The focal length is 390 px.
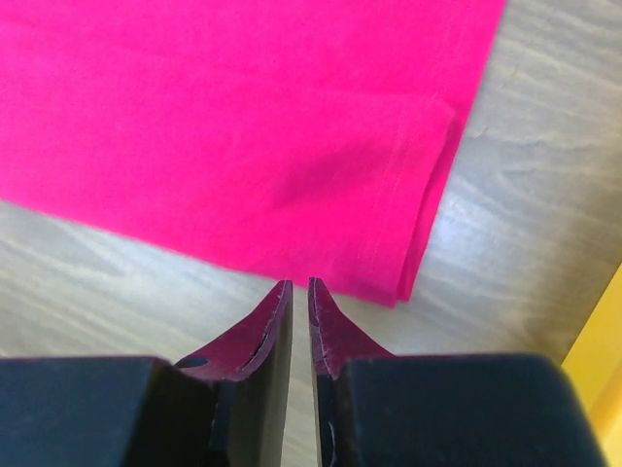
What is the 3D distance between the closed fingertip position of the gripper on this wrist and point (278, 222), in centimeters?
5.7

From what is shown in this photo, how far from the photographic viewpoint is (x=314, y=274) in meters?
0.20

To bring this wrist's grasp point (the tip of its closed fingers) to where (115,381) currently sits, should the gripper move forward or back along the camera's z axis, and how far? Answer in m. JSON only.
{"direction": "back", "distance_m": 0.116}

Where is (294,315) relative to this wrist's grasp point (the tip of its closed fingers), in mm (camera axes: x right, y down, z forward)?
(-5, 23, 57)

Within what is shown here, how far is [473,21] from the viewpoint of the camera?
0.18 metres

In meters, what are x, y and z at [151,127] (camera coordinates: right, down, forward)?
(-0.086, -0.058, 0.204)

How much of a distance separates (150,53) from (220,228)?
99mm

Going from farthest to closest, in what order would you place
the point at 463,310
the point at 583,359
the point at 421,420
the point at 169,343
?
the point at 169,343
the point at 463,310
the point at 583,359
the point at 421,420

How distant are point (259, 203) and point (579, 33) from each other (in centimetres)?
16.9

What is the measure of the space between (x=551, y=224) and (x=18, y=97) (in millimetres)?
290

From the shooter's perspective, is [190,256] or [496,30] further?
[190,256]

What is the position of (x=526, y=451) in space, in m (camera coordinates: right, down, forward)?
(0.016, 0.016, 0.029)

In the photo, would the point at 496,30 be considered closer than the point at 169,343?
Yes

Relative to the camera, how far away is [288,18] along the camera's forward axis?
189 millimetres

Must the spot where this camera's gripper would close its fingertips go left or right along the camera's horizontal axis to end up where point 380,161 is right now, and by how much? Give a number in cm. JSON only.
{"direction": "right", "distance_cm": 3.8}

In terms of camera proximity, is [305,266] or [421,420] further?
[305,266]

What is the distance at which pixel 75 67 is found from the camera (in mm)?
207

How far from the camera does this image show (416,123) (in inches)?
7.04

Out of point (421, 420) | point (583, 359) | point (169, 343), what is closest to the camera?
point (421, 420)

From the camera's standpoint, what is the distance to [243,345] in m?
0.08

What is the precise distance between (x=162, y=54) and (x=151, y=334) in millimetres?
154

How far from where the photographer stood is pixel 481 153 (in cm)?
18.4

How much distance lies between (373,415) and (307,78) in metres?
0.18

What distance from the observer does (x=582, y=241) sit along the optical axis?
0.18 metres

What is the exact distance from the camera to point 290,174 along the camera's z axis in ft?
0.63

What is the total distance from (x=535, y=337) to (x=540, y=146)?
0.09m

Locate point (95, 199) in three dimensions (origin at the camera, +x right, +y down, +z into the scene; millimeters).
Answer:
(-121, -20, 212)
